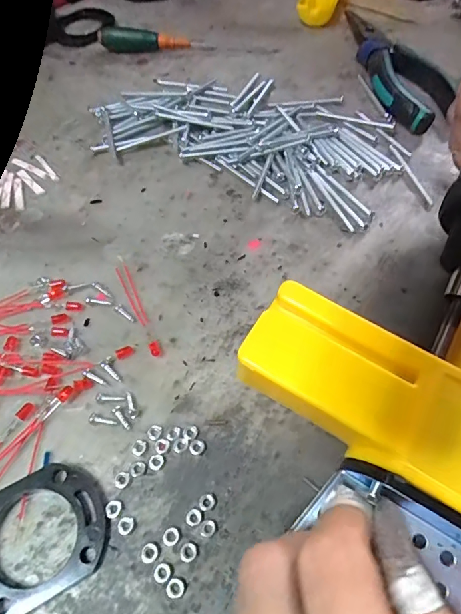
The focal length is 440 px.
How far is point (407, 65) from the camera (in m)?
0.343
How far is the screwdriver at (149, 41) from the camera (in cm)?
37.7
